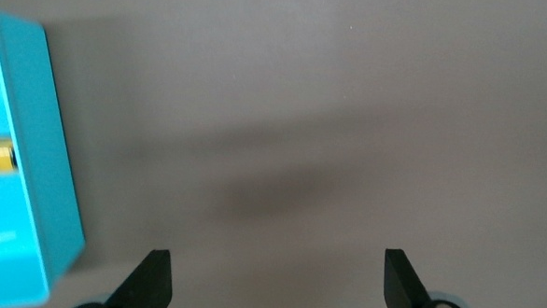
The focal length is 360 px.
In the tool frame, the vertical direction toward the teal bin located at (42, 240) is down.
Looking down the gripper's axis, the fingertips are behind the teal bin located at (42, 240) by 19.9cm.
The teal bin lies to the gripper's left.
